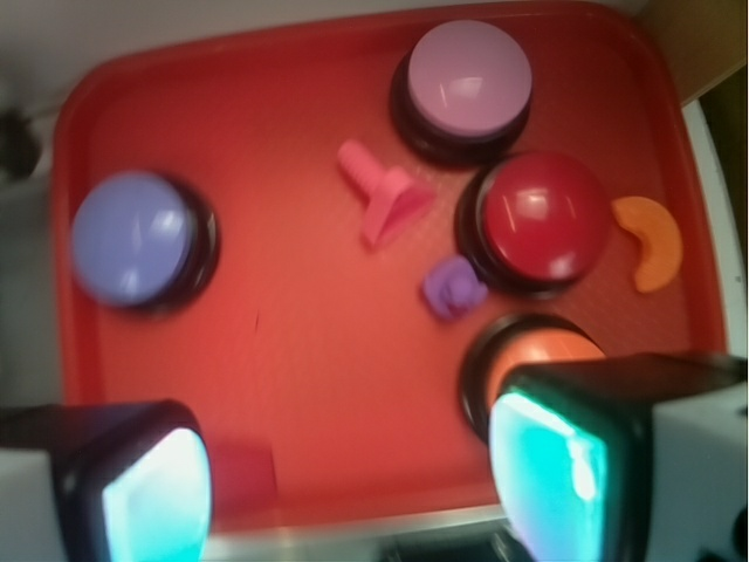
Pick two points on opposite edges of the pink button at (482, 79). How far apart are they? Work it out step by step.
True size ≈ 6.8 cm
Opposite edges: (409, 79), (530, 79)
Apparent size = 530 - 409 = 121 px
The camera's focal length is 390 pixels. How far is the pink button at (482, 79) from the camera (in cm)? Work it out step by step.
Distance = focal length * true size / apparent size = 390 * 6.8 / 121 = 21.9 cm
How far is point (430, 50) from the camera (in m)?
0.210
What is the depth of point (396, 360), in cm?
23.0
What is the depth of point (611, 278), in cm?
23.3
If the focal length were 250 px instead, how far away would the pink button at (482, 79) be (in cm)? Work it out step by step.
Distance = focal length * true size / apparent size = 250 * 6.8 / 121 = 14.0 cm
